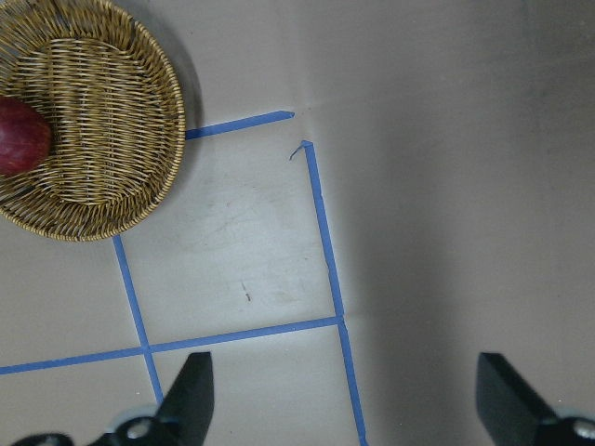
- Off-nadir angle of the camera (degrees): 12
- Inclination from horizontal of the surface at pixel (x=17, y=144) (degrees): 53
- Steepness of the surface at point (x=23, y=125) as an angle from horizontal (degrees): 63
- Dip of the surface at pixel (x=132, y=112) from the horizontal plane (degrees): 1
